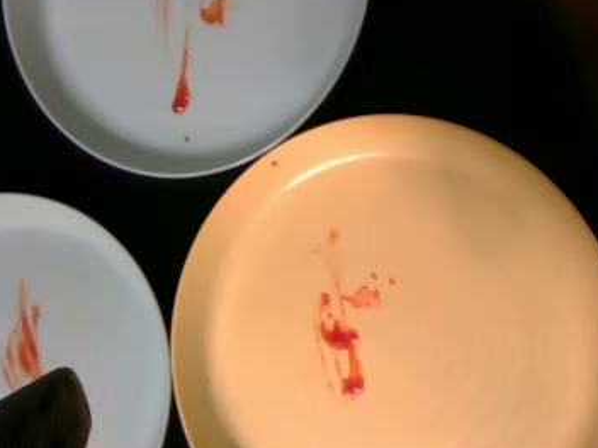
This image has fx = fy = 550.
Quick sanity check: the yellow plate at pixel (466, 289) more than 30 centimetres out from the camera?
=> No.
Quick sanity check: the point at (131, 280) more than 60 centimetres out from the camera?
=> No.
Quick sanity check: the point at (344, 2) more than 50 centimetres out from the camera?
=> No.
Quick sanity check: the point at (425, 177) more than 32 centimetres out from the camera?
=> No.
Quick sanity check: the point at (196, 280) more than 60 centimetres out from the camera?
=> No.
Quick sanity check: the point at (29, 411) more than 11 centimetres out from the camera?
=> No.
